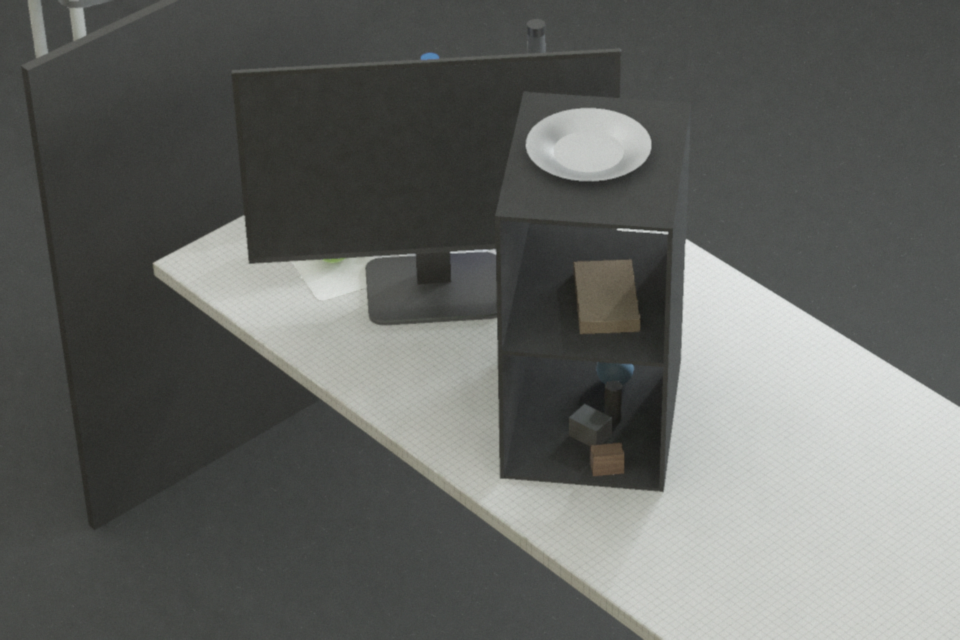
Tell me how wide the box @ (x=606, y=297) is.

The breadth of the box @ (x=606, y=297) is about 0.3 ft.

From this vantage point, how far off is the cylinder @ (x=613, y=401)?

The distance from the camera to the cylinder @ (x=613, y=401) comes out to 13.5 ft.

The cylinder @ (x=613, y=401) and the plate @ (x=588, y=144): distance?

The direct distance between the cylinder @ (x=613, y=401) and the plate @ (x=588, y=144) works out to 1.5 ft.

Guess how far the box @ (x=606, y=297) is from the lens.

The estimated depth of the box @ (x=606, y=297) from the camera is 13.0 ft.

